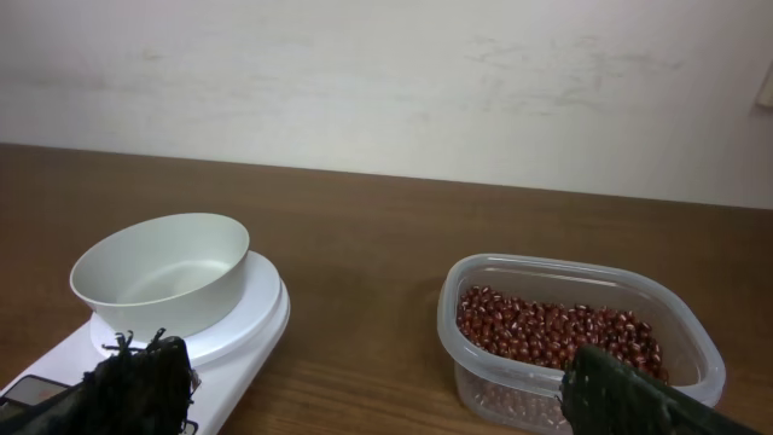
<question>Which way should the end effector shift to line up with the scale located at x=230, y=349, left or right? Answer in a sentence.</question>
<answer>From the hand's current position, the scale is to the left.</answer>
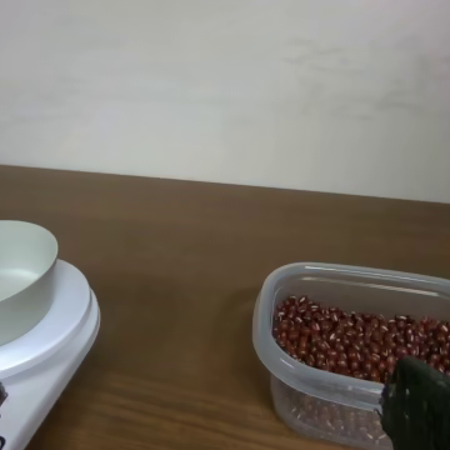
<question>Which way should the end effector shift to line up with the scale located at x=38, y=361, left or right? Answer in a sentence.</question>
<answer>From the hand's current position, the scale is to the left.</answer>
